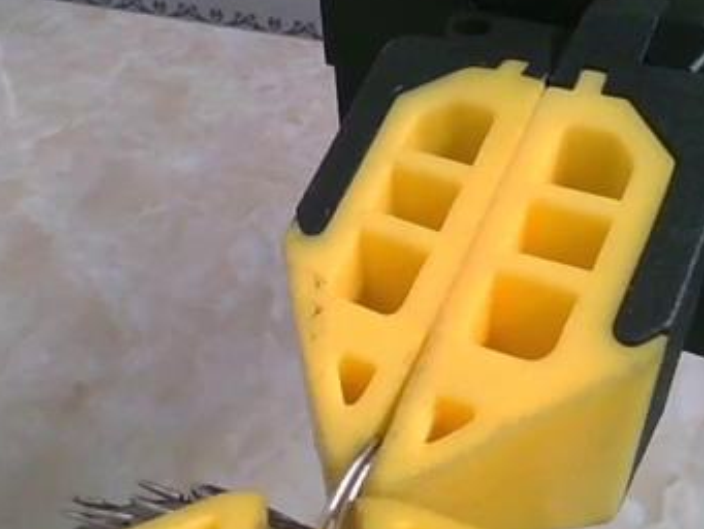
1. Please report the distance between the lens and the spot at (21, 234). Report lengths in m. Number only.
0.50
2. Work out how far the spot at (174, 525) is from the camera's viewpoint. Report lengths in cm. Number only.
8
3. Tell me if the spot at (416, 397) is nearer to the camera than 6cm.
No.
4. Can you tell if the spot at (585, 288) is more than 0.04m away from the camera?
Yes.
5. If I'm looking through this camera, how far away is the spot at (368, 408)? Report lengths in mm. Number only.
97
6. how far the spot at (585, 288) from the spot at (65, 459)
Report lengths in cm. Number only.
35
